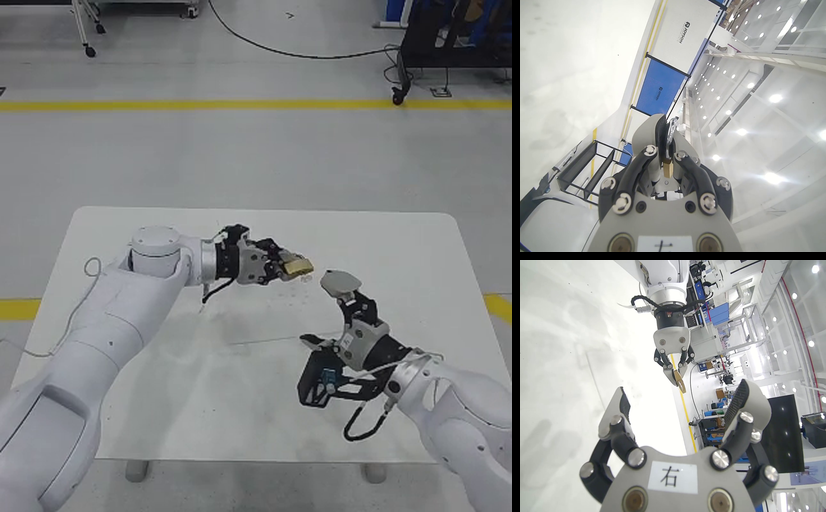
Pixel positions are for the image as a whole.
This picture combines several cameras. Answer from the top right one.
Estimate the distance from the camera to point (658, 9).
(a) 7.0 feet
(b) 13.9 feet
Answer:
(a) 7.0 feet
Tell me which of point (614, 129) and point (777, 189) sits nearer to the lens.
(a) point (614, 129)
(b) point (777, 189)
Answer:
(a) point (614, 129)
Estimate the camera's range to point (588, 66).
(a) 0.8 feet
(b) 1.6 feet
Answer:
(a) 0.8 feet
Say how far point (577, 57) is from point (658, 9).
(a) 15.1 feet
(b) 9.4 feet
Answer:
(b) 9.4 feet
